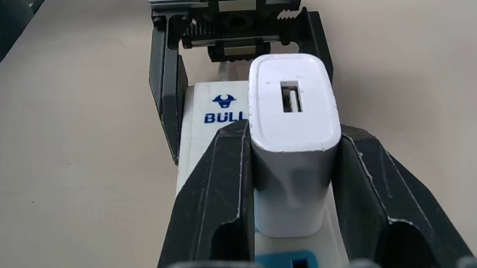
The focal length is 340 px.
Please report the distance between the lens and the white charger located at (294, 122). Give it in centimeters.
8.7
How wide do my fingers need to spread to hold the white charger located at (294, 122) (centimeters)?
2.1
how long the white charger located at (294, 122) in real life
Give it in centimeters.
5.8
